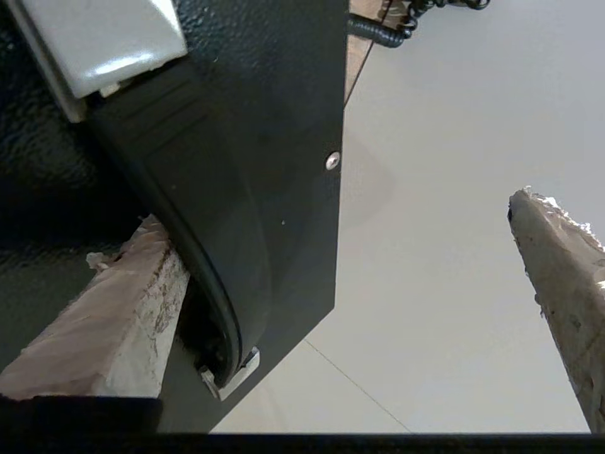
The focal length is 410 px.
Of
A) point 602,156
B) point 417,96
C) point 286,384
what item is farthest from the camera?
point 286,384

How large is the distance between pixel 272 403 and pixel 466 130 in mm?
391

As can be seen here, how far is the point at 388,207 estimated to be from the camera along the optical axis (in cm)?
39.8

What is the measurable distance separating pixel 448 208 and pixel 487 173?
45 mm

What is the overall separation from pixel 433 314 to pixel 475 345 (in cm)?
4.5

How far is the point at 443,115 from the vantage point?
14.26 inches

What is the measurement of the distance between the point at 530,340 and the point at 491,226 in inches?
3.95

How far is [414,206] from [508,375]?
6.65 inches

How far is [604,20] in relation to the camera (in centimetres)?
28.9

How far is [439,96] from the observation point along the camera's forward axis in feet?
1.193

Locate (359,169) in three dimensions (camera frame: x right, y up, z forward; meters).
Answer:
(0.058, 0.059, 0.414)

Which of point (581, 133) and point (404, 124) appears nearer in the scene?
point (581, 133)

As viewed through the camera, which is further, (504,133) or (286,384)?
(286,384)

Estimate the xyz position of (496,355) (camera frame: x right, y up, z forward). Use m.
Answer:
(0.169, -0.112, 0.344)

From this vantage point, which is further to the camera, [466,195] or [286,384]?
[286,384]

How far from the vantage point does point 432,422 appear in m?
0.380

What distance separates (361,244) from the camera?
0.417 metres

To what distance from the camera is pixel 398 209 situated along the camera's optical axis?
39.2 cm

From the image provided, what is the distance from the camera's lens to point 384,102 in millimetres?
394

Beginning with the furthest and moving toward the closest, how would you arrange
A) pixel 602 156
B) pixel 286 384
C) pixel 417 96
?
pixel 286 384
pixel 417 96
pixel 602 156

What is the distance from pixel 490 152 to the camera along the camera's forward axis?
1.118ft

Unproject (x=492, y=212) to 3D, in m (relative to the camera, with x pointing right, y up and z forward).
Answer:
(0.164, 0.013, 0.341)

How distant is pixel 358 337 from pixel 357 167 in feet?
0.583
